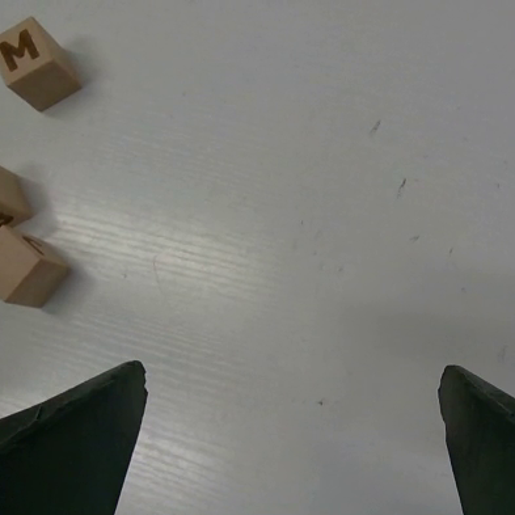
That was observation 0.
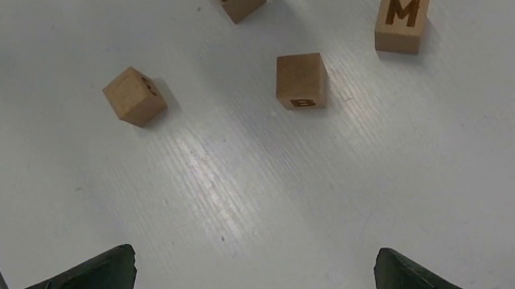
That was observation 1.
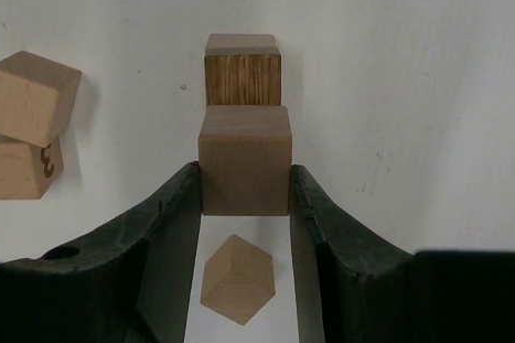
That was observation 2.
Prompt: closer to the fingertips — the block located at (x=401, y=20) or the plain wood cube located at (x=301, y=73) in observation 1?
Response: plain wood cube

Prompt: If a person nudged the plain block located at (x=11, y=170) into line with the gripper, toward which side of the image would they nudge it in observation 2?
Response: right

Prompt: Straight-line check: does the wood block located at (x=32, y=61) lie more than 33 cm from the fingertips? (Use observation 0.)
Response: nope

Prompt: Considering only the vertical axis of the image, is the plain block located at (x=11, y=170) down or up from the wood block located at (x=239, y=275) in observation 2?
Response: up

